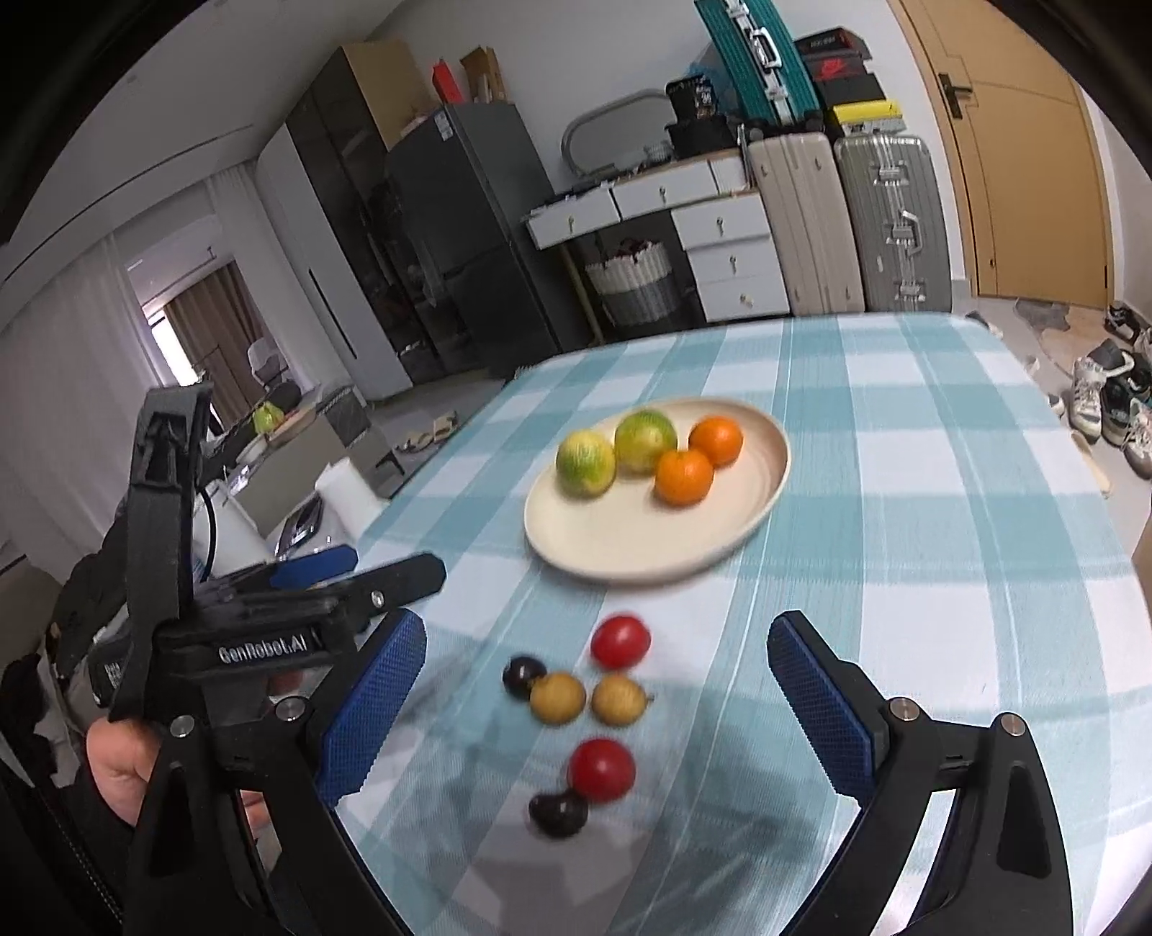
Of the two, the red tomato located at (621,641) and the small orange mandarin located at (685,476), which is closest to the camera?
the red tomato
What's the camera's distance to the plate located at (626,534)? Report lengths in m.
0.301 metres
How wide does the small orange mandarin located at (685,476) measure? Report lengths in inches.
1.5 inches
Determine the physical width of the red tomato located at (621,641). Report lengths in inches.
1.2 inches
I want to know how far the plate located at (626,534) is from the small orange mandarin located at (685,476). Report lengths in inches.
2.2 inches
